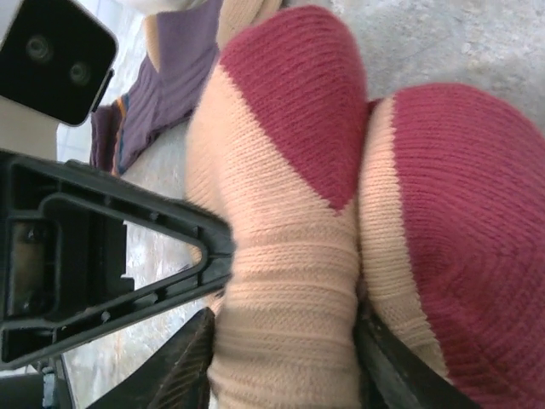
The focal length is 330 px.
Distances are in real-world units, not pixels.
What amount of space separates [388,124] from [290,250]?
0.126 ft

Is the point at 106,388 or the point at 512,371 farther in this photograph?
the point at 106,388

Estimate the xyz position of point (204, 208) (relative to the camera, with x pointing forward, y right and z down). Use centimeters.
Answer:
(10.7, -2.3, 0.1)

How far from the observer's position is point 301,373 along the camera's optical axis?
0.240 ft

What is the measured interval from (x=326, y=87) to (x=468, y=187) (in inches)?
1.50

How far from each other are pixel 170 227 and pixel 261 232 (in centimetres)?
3.7

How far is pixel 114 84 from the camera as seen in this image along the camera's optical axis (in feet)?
1.595

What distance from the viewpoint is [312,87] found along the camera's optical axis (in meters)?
0.077

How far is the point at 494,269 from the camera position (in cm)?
6.9

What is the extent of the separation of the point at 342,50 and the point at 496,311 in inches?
2.66

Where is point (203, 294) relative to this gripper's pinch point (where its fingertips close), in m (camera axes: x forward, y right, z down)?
(0.006, -0.024, -0.008)

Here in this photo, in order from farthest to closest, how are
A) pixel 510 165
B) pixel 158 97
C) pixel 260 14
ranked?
pixel 158 97 → pixel 260 14 → pixel 510 165

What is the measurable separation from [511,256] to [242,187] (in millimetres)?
60

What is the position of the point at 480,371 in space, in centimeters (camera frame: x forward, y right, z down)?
(7.2, 4.5, 3.6)

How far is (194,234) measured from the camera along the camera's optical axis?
10.3 centimetres

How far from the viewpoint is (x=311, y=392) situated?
2.83 inches

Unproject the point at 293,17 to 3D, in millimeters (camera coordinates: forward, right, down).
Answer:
(78, 4, -44)

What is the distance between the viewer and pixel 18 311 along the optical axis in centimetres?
9.8

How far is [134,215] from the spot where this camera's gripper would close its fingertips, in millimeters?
56

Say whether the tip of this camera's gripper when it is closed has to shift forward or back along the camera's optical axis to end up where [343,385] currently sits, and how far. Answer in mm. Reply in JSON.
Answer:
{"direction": "back", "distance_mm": 20}

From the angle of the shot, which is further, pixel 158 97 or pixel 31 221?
pixel 158 97

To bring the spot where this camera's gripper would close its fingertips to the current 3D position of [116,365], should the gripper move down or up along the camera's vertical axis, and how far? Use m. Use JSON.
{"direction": "down", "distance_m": 0.095}

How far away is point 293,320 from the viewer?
0.076 metres

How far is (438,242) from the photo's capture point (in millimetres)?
74

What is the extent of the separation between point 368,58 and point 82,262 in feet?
0.409

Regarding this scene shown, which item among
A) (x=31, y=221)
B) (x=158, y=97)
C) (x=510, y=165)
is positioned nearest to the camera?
(x=510, y=165)
